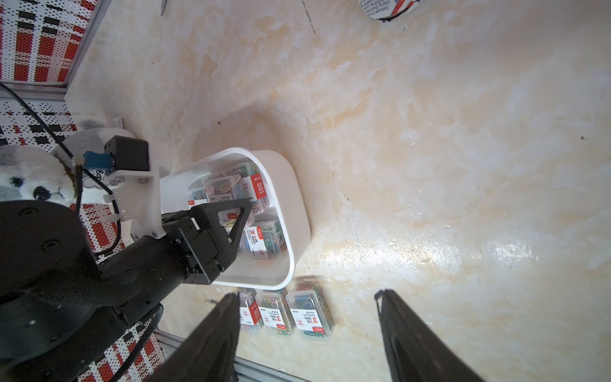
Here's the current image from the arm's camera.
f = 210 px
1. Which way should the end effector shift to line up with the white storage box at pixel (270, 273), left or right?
Horizontally, the white storage box is offset from the gripper to the left.
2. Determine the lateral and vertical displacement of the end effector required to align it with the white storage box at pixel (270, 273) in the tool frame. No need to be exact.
To center the white storage box at pixel (270, 273) on the tool axis, the gripper moves 0.05 m to the left and 0.13 m down.
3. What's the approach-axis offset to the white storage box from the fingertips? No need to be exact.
Along the tool axis, the white storage box sits beyond the tool tip by 0.14 m.
